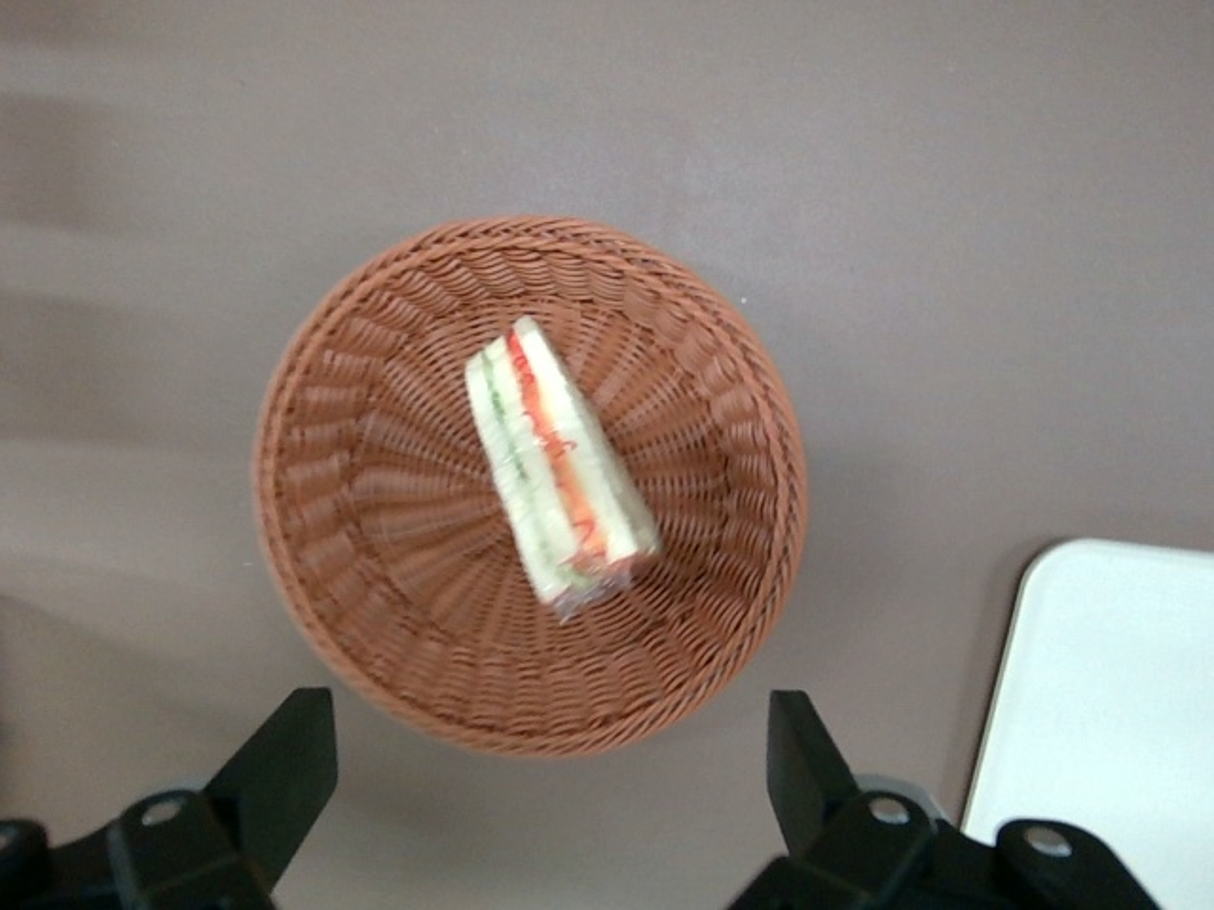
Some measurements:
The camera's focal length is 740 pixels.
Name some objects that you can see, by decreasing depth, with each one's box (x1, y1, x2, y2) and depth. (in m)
1. white tray: [964, 540, 1214, 910], 0.449 m
2. brown wicker basket: [254, 216, 808, 755], 0.437 m
3. wrapped sandwich: [465, 317, 660, 620], 0.318 m

